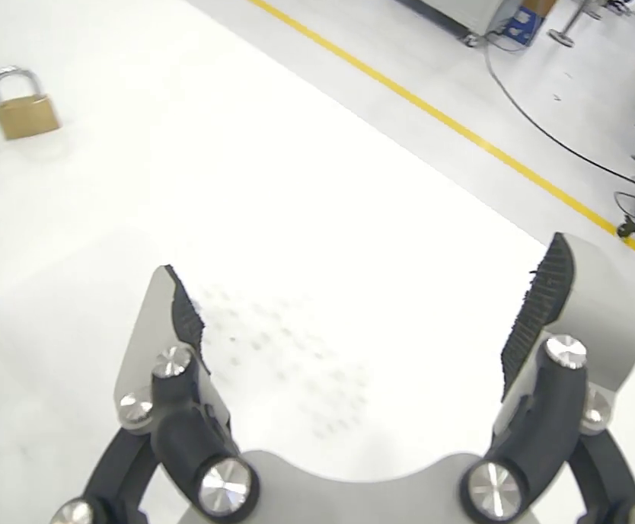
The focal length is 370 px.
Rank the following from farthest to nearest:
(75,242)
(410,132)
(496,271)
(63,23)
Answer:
(410,132) → (63,23) → (496,271) → (75,242)

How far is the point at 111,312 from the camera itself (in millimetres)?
261

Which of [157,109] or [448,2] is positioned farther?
[448,2]

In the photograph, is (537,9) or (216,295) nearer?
(216,295)

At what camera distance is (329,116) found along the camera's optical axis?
44.5 cm

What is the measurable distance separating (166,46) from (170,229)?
0.953 ft

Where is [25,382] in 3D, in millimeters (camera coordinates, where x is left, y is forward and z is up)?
(176, 228, -73)

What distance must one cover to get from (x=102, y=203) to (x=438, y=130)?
5.847 ft

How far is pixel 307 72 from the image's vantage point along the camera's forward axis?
5.853ft

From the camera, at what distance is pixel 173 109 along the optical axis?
390 mm

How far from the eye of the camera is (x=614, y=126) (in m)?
2.38

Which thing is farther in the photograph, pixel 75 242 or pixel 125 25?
pixel 125 25

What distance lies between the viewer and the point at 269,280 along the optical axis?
303mm

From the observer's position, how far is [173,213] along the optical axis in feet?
1.04

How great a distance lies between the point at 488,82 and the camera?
2232 millimetres

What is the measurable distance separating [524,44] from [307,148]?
3.54 m

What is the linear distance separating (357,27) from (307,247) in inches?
95.68

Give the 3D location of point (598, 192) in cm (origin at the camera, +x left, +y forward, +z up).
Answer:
(-153.0, 180.9, 37.8)

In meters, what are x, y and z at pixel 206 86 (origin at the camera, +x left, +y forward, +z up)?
(0.128, 0.424, 0.207)

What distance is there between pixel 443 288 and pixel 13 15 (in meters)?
0.59

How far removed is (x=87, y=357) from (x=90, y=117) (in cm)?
24.5

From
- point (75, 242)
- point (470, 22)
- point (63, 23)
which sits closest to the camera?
point (75, 242)

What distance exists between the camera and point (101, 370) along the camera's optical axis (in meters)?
0.24
